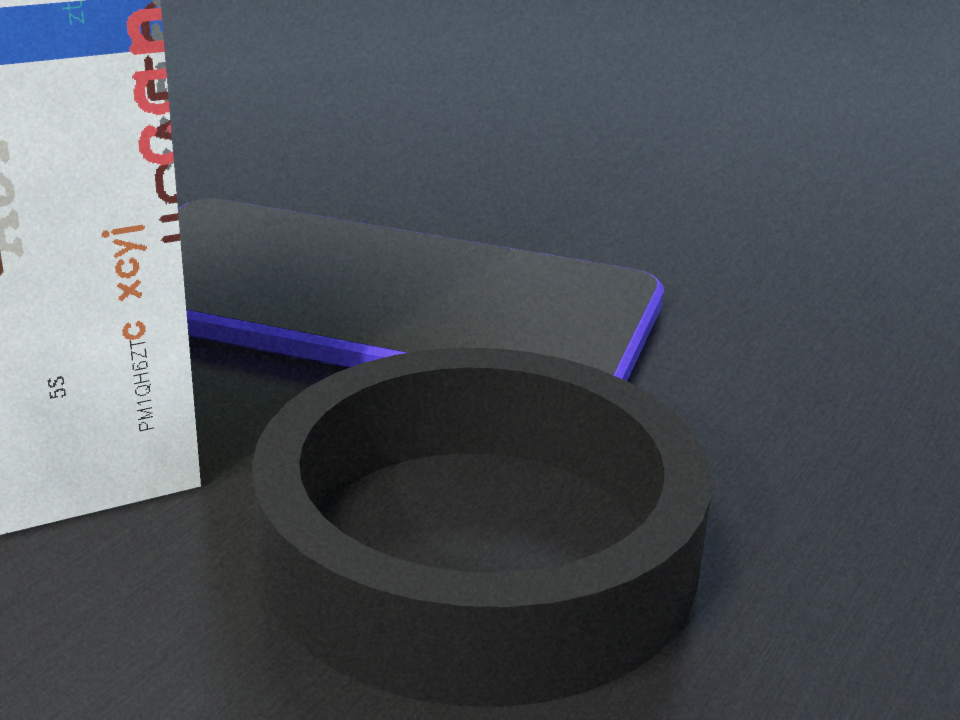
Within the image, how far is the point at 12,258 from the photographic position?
0.26 metres

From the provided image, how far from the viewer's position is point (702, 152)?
1.671ft

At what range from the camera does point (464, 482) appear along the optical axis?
1.022 feet

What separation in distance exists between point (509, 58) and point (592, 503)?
347mm

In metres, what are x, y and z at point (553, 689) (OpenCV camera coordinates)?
(0.014, 0.062, 0.249)

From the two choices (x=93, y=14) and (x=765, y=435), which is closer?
(x=93, y=14)

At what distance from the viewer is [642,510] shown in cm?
29.7

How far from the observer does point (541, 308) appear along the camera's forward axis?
37.3cm

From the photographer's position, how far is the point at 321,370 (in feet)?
1.16

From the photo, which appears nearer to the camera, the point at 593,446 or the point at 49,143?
the point at 49,143

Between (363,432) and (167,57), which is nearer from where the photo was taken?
(363,432)

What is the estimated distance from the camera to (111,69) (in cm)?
25.2

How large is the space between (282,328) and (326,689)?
13.0 cm

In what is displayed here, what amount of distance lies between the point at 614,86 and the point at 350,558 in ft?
1.23

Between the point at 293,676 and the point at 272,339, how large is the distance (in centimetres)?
12.5

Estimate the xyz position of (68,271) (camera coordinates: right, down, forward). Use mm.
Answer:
(-83, -18, 266)

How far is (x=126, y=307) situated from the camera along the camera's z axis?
276 millimetres

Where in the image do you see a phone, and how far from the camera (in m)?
[399, 291], 0.379 m
